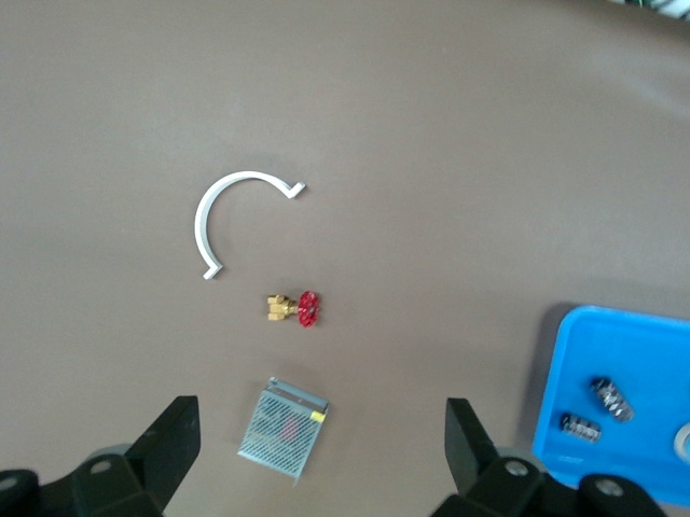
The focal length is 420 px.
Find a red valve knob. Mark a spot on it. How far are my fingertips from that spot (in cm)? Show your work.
Where the fingertips would meet: pixel (322, 420), depth ≈ 16.4 cm
Red valve knob: pixel (307, 309), depth ≈ 59.0 cm
Ahead = object depth - fingertip depth = 59.0 - 16.4 = 42.6 cm
Right of the fingertips ≈ -4.7 cm
Down from the fingertips ≈ 0.3 cm
Distance = √(ahead² + right² + down²) = √(42.6² + (-4.7)² + 0.3²) = 42.9 cm
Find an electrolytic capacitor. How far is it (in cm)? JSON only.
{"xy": [605, 388], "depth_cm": 59.6}
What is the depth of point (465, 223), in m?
0.605
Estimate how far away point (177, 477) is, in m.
0.131
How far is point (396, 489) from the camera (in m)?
0.654
